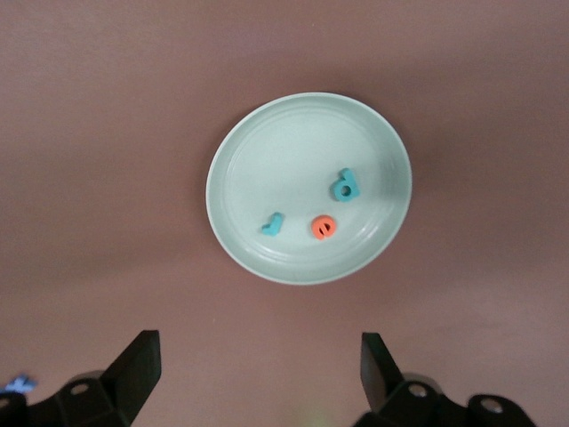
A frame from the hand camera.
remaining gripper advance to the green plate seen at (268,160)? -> 17.8 cm
